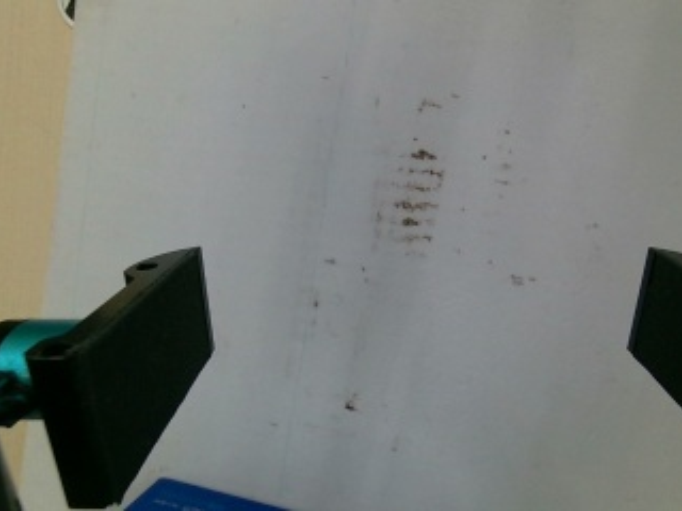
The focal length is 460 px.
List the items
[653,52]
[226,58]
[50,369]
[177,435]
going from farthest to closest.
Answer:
[177,435] → [226,58] → [653,52] → [50,369]

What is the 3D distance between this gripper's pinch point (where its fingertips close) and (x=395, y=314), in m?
0.205

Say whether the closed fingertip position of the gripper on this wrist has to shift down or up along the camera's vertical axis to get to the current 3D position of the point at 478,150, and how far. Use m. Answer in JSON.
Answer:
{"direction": "up", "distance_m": 0.077}

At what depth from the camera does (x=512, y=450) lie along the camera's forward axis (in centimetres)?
30.4

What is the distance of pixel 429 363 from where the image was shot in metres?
0.311

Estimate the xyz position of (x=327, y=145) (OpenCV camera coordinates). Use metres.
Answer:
(-0.009, -0.074, 0.316)

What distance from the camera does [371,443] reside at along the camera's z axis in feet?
1.059

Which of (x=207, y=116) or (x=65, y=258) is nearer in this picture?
(x=207, y=116)

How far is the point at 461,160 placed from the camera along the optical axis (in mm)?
299

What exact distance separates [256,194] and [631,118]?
9.88 inches

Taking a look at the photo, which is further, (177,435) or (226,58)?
(177,435)

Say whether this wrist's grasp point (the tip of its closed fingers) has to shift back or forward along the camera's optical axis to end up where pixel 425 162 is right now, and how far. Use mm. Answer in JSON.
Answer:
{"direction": "forward", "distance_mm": 191}

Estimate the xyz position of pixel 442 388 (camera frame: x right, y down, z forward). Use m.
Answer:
(0.069, 0.091, 0.311)

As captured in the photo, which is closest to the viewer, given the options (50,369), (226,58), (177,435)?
(50,369)

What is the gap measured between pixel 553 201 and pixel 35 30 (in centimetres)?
40.8

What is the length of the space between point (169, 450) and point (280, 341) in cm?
12.1

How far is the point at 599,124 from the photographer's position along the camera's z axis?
0.280 meters

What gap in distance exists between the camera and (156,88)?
1.111 ft

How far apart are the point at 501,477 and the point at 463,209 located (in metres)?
0.185

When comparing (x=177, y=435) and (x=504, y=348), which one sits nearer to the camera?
(x=504, y=348)

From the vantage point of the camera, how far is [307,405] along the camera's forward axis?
0.330 m

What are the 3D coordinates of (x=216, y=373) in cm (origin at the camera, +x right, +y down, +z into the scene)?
(-8.9, 8.5, 34.2)

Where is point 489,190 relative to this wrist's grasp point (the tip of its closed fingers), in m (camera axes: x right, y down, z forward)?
(0.078, -0.050, 0.184)

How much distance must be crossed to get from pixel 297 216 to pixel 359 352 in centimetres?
10.3

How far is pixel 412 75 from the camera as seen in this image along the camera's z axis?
0.302 metres

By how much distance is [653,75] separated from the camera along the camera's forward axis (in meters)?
0.272

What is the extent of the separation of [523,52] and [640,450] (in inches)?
10.69
